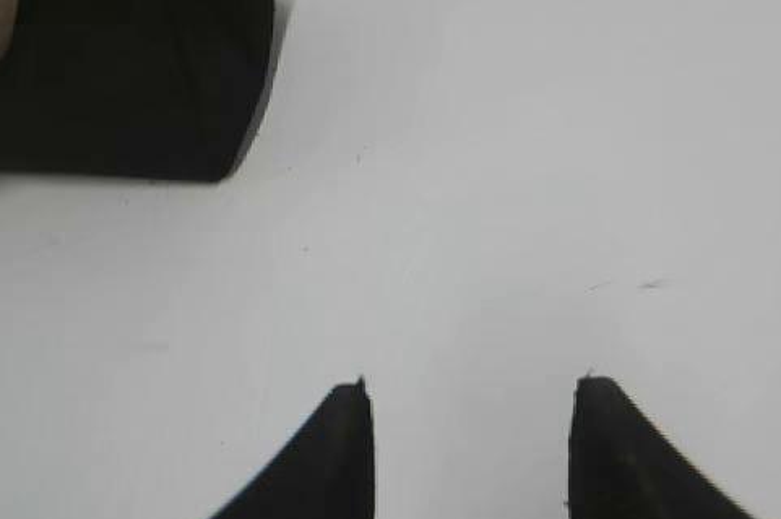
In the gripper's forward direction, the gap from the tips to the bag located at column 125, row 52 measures 26.4 cm.
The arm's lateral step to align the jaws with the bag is 14.8 cm left.
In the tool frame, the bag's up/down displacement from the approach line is 1.9 cm up.
